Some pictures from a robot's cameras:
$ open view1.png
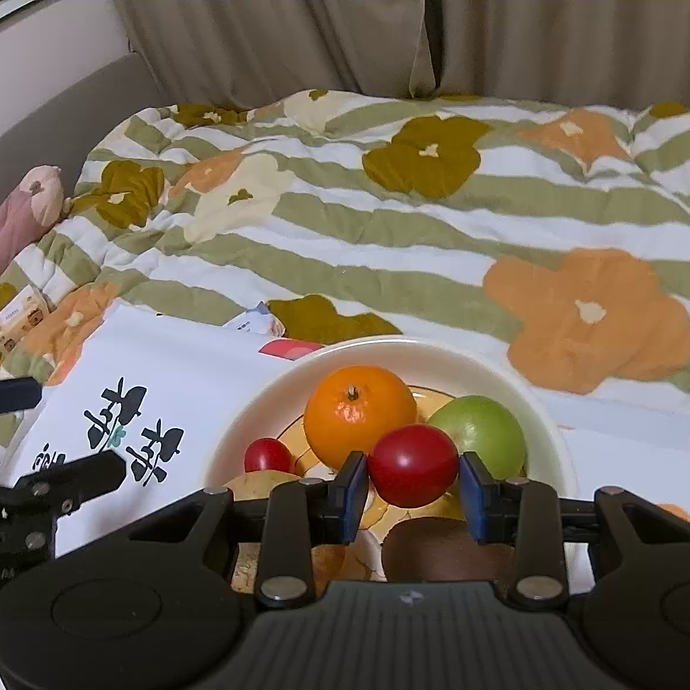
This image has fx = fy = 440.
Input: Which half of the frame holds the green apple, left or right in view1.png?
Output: right
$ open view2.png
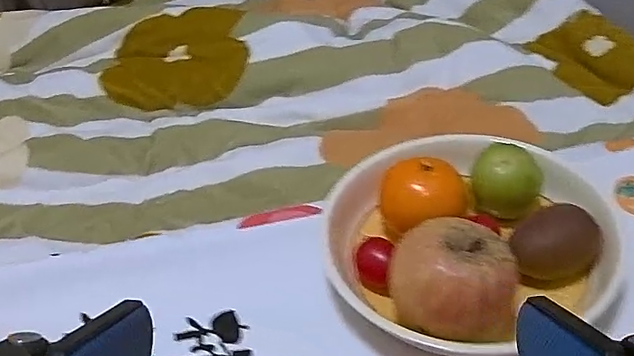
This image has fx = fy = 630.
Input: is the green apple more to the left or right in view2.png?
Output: right
